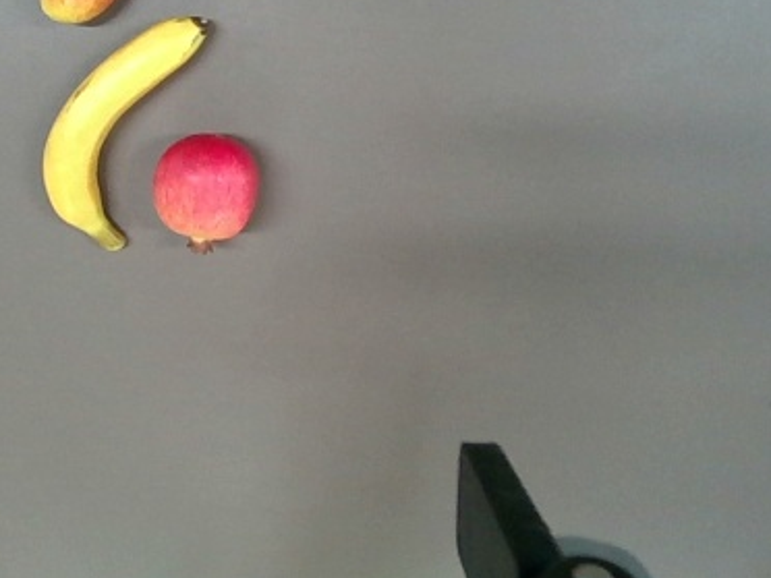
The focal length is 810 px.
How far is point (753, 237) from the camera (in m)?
0.612
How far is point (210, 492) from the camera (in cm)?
68.2
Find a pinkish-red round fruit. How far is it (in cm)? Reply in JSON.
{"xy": [208, 172], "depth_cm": 56.1}
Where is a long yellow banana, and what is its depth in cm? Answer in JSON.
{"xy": [162, 48], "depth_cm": 57.7}
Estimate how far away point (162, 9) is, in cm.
60.5
